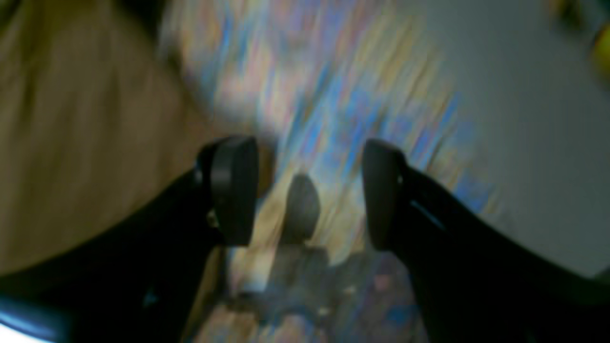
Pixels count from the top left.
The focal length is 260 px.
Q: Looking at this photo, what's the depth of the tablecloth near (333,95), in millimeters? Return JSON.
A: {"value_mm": 209}
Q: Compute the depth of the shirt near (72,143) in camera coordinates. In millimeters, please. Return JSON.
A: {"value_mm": 184}
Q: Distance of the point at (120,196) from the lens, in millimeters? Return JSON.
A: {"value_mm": 184}
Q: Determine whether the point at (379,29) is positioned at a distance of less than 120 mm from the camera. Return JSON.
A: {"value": false}
